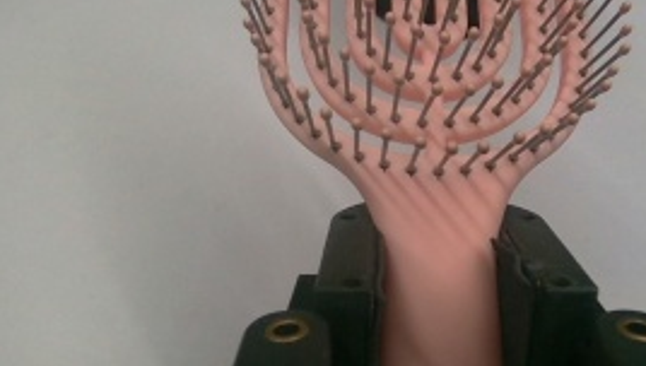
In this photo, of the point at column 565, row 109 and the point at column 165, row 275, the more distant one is the point at column 165, row 275.
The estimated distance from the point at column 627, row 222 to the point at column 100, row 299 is 19.8 centimeters.
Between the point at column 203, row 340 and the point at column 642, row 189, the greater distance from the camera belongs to the point at column 642, row 189.
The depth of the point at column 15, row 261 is 18.2 centimeters.
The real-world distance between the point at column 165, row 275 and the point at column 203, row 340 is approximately 2.8 centimeters.
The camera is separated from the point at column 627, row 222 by 20.0 centimeters.
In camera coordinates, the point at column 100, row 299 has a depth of 17.4 centimeters.
